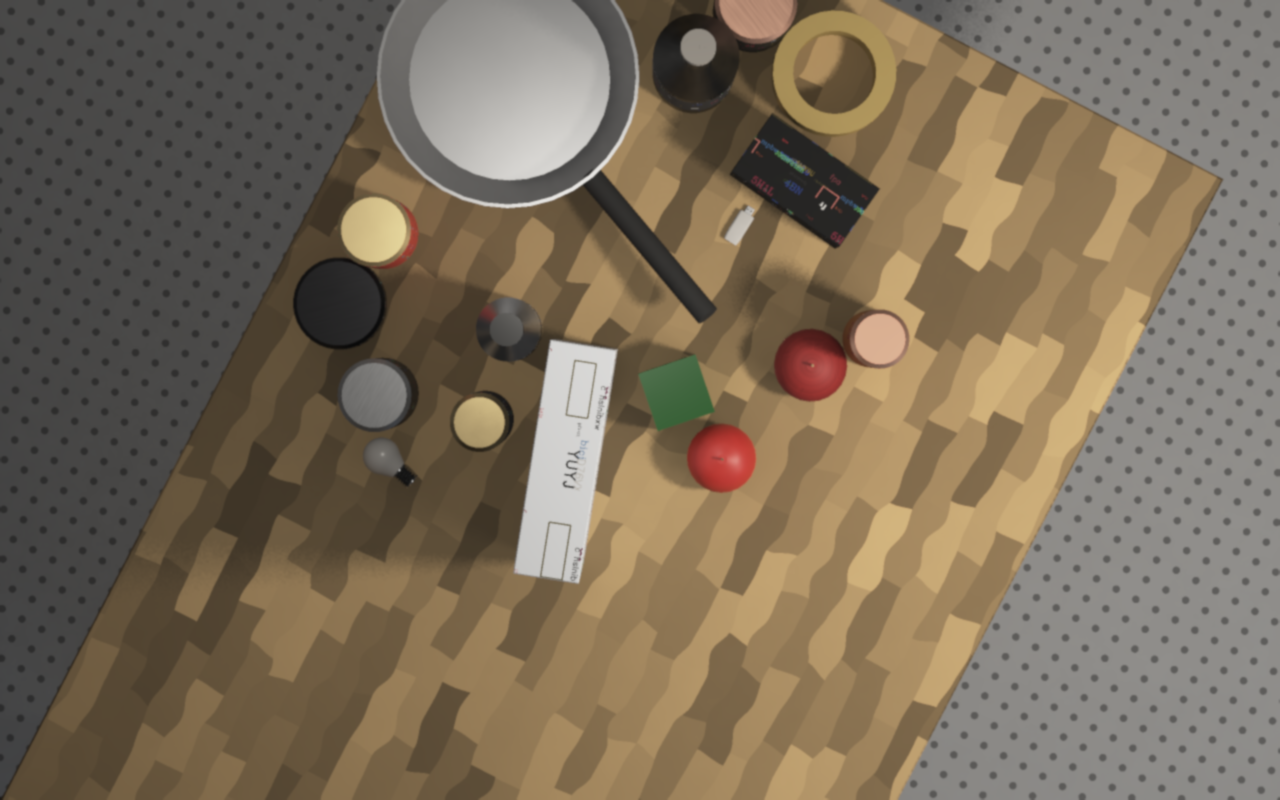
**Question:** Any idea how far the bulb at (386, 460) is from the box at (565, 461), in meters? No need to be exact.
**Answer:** Approximately 0.3 m

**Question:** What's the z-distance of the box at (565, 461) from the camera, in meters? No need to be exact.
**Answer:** Approximately 3.1 m

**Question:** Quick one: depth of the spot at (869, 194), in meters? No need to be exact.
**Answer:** Approximately 3.3 m

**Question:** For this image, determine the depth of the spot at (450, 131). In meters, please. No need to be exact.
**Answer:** Approximately 3.4 m

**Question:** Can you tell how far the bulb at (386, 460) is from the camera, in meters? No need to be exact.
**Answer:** Approximately 3.4 m

